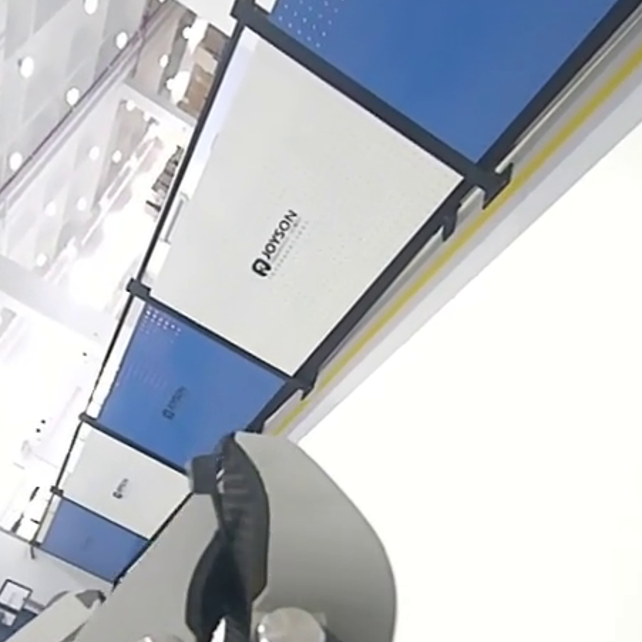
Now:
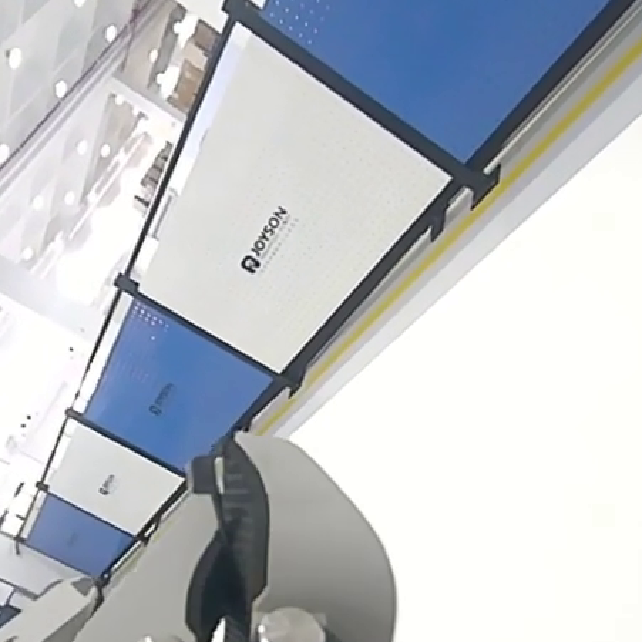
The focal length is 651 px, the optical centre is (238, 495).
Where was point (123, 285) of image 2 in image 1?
[135, 290]
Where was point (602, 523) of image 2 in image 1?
[609, 525]
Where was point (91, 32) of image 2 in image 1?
[102, 39]
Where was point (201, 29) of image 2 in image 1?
[211, 33]
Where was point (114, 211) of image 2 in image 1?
[126, 216]
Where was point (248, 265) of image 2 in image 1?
[259, 268]
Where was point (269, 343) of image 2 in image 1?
[281, 346]
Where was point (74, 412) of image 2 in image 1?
[88, 416]
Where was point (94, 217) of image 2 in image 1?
[106, 222]
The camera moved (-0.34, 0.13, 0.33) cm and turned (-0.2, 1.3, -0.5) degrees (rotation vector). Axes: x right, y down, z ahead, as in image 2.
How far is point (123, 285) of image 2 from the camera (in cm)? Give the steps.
Match in image 1: (135, 290)
Lens distortion: small
With the camera's turn undone = (135, 290) rotated by (0.2, -1.3, 0.5) degrees = (121, 286)
Parallax in x = 121 - 123 = -2 px, too small to triangulate
Depth ~ 314.7 cm
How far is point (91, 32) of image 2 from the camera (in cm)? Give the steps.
Match in image 1: (102, 39)
Lens distortion: too large to triangulate
Depth ~ 618.3 cm
